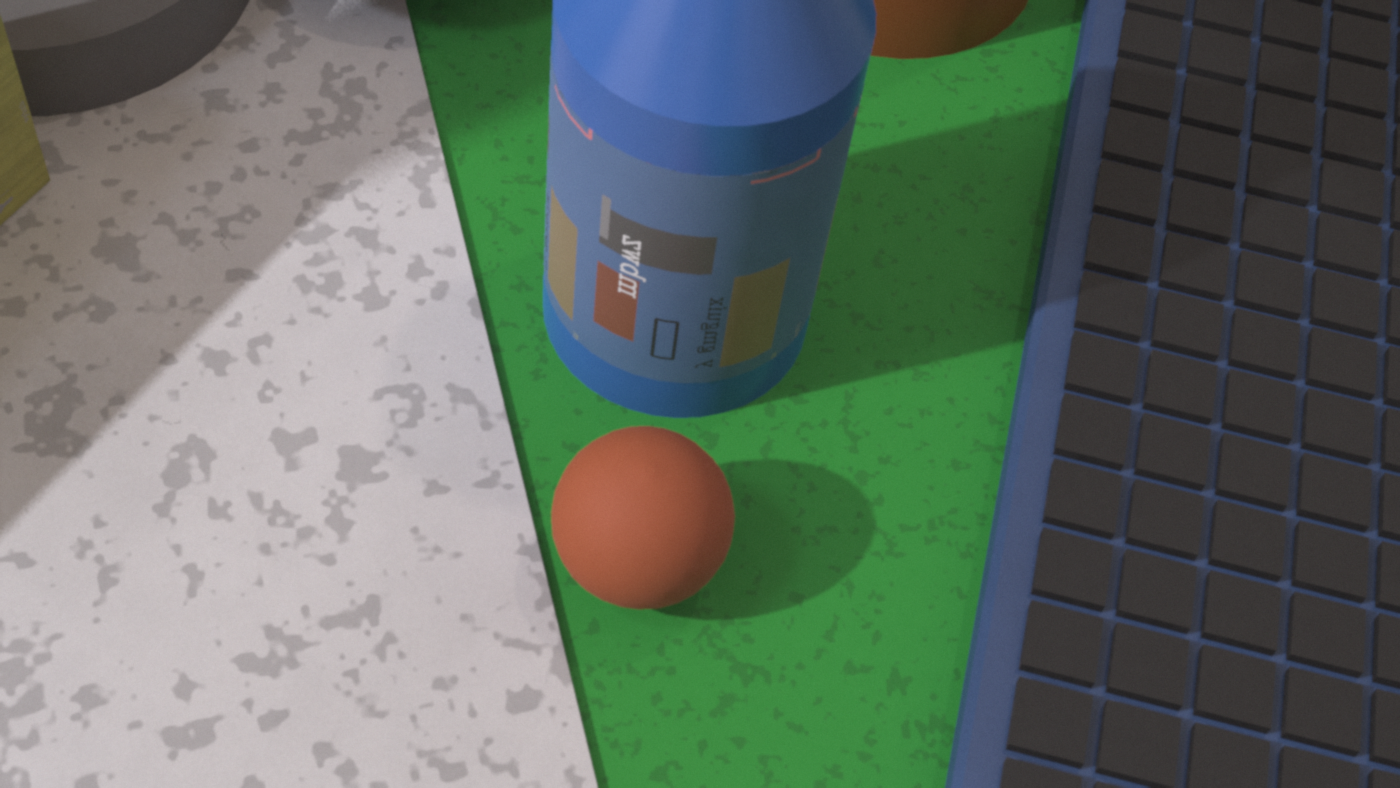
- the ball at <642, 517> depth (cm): 38.7
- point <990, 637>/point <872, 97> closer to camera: point <990, 637>
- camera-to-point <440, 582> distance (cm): 41.4
